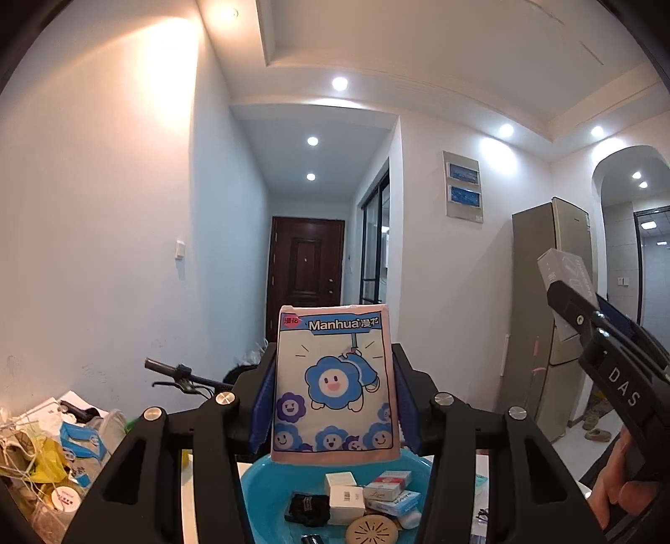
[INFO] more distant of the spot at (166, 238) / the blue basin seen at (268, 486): spot at (166, 238)
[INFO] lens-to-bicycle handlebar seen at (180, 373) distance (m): 0.63
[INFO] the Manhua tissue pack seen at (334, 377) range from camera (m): 0.10
